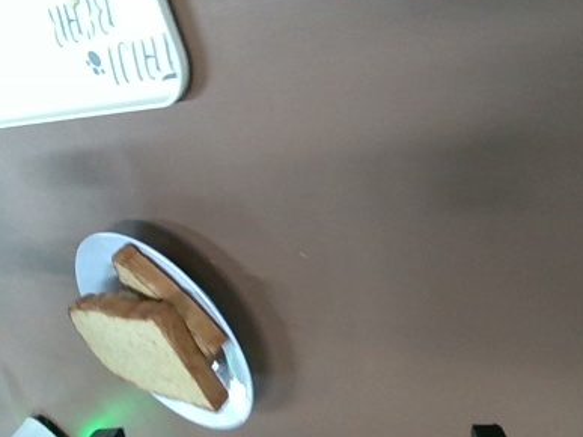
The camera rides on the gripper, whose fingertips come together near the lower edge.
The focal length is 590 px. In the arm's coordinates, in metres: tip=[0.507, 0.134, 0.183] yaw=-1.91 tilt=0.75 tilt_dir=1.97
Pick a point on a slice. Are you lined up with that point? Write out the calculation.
Slice: pixel (143, 341)
Spot straight below the gripper: (523, 167)
Offset right in the image ≈ -0.255 m
Offset up in the image ≈ -0.201 m
Image right, in the arm's axes = (cos(yaw), sin(yaw)) = (cos(-1.91), sin(-1.91)) = (-0.333, -0.943)
Image up, in the arm's axes = (-sin(yaw), cos(yaw)) = (0.943, -0.333)
Move = offset right * image right + offset up * image up = -0.255 * (-0.333, -0.943) + (-0.201) * (0.943, -0.333) = (-0.105, 0.307) m
Target = tip + move = (0.507, 0.134) + (-0.105, 0.307) = (0.402, 0.441) m
Distance to move = sqrt((-0.105)^2 + 0.307^2) = 0.324 m
Lined up (within 0.02 m)? 0.324 >= 0.02, so no
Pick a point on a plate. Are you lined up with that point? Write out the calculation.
Plate: pixel (97, 276)
Spot straight below the gripper: (523, 167)
Offset right in the image ≈ -0.365 m
Offset up in the image ≈ -0.208 m
Image right, in the arm's axes = (cos(yaw), sin(yaw)) = (cos(-1.91), sin(-1.91)) = (-0.333, -0.943)
Image up, in the arm's axes = (-sin(yaw), cos(yaw)) = (0.943, -0.333)
Move = offset right * image right + offset up * image up = -0.365 * (-0.333, -0.943) + (-0.208) * (0.943, -0.333) = (-0.075, 0.413) m
Target = tip + move = (0.507, 0.134) + (-0.075, 0.413) = (0.432, 0.547) m
Distance to move = sqrt((-0.075)^2 + 0.413^2) = 0.420 m
Lined up (within 0.02 m)? 0.420 >= 0.02, so no
